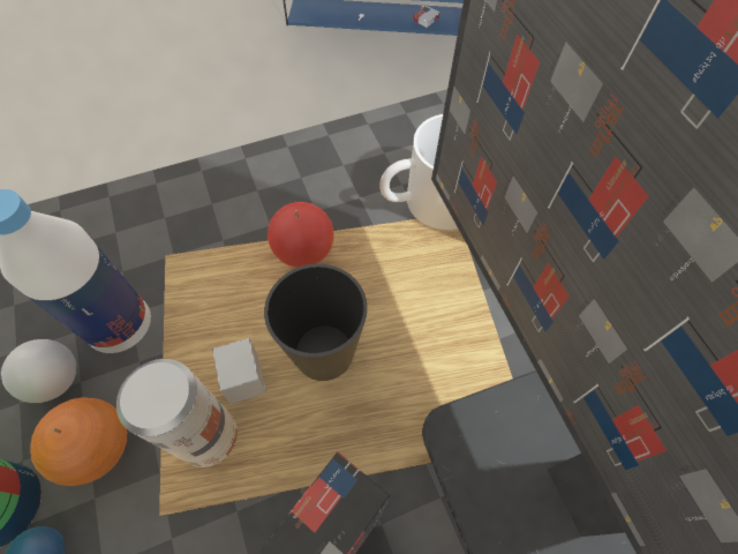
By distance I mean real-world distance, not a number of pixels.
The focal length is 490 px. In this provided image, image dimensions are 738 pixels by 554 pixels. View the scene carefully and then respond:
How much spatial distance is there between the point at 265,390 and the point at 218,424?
79 millimetres

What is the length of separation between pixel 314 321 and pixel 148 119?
65.81 inches

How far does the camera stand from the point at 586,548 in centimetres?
39.7

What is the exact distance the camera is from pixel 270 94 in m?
1.908

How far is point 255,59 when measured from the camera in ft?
6.591

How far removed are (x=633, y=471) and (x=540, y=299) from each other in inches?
4.50

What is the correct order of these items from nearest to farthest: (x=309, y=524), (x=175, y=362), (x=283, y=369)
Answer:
(x=309, y=524) → (x=175, y=362) → (x=283, y=369)

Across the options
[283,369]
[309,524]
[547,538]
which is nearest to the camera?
[309,524]

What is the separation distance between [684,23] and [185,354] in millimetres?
458

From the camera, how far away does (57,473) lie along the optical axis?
1.256 ft

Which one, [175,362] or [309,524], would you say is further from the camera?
[175,362]

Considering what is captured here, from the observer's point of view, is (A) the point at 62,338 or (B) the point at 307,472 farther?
(A) the point at 62,338

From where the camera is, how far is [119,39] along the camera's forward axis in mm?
2061

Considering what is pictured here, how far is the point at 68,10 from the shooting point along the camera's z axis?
2155 mm

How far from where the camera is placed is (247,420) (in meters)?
0.454

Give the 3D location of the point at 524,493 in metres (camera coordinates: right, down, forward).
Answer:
(0.131, 0.183, 0.417)

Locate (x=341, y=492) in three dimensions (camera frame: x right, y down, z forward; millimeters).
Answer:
(-15, 115, 264)

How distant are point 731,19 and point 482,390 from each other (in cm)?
35.7

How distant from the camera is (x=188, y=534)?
16.10 inches

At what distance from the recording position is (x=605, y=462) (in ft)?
1.023

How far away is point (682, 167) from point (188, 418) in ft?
1.023

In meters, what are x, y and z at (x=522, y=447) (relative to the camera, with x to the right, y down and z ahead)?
(0.136, 0.150, 0.435)
